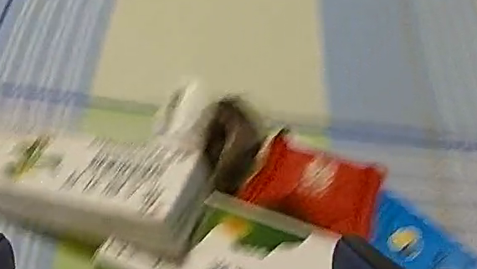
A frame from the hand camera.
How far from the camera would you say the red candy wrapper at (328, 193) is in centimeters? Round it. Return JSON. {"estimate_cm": 30}
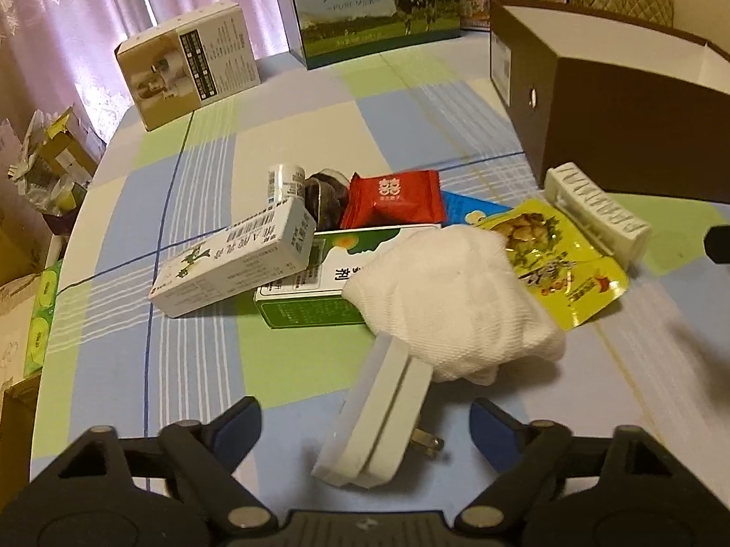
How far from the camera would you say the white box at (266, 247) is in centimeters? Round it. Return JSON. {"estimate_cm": 21}
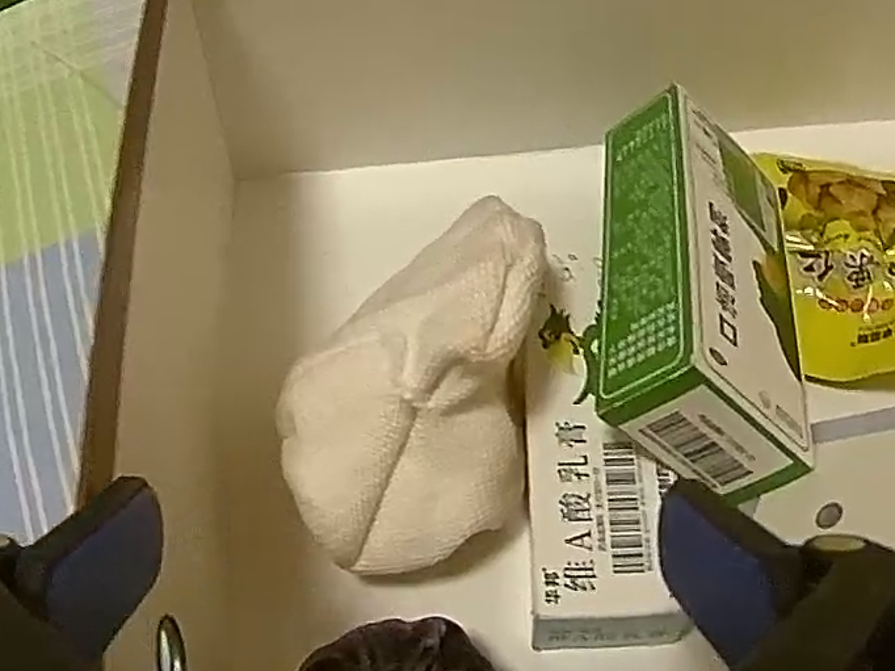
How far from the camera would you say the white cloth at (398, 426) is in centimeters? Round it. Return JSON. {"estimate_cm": 23}
